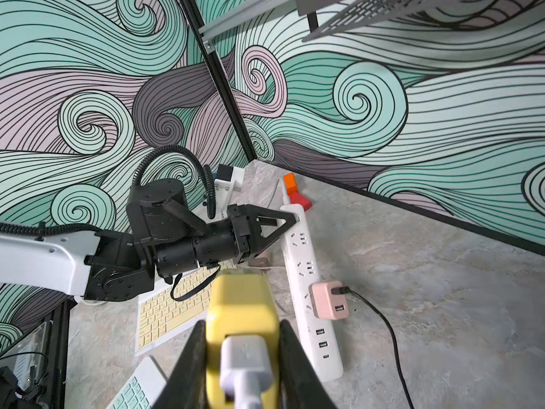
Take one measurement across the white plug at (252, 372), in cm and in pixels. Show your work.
True span ≈ 1.5 cm
Edge pixels: (220, 372), (271, 372)
Apparent span = 271 - 220 = 51 px
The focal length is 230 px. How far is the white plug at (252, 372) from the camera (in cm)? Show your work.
Depth = focal length · true span / apparent span = 230 · 1.5 / 51 = 6.8 cm
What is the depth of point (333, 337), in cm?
30.6
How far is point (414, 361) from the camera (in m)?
0.286
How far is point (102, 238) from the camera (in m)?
0.310
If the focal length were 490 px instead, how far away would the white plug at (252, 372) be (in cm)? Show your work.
Depth = focal length · true span / apparent span = 490 · 1.5 / 51 = 14.4 cm
